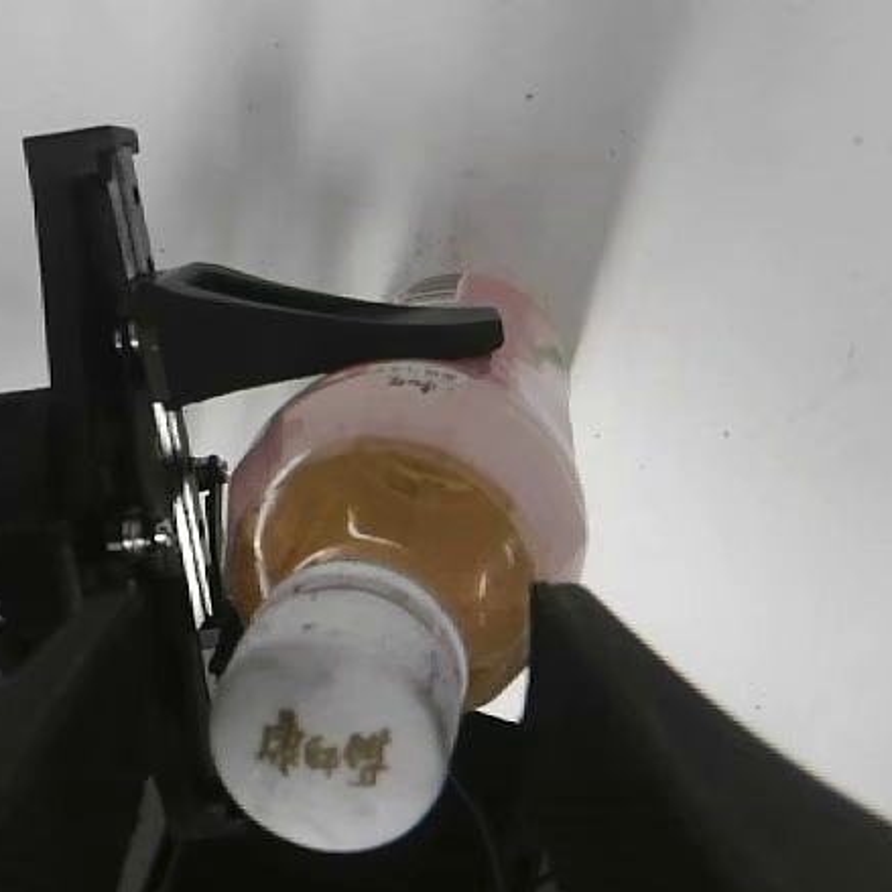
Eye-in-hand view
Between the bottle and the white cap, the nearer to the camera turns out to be the white cap.
